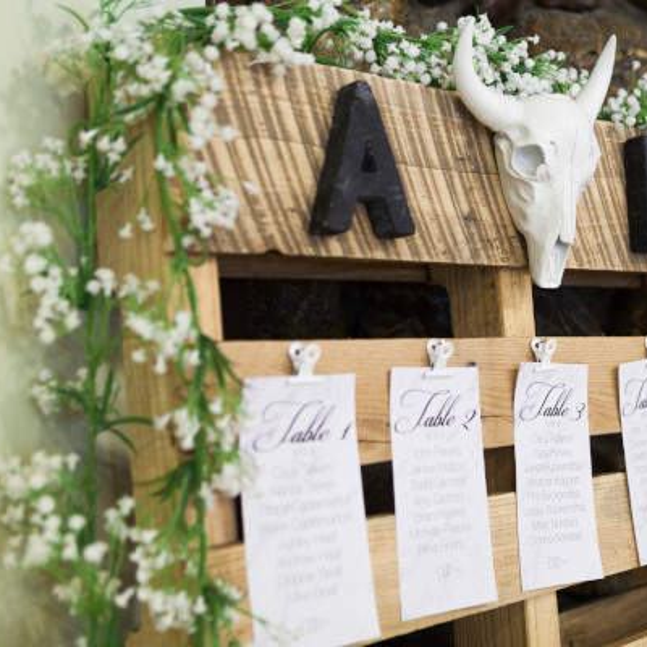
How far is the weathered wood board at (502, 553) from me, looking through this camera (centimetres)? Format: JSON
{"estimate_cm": 186}
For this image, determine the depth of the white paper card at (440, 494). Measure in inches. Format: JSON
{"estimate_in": 71}
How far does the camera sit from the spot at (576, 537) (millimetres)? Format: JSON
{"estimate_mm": 1950}
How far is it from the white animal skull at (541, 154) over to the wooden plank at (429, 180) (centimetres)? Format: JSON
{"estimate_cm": 16}
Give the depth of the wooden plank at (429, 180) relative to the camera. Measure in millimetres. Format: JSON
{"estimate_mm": 1827}
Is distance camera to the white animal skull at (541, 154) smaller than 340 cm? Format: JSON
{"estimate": true}
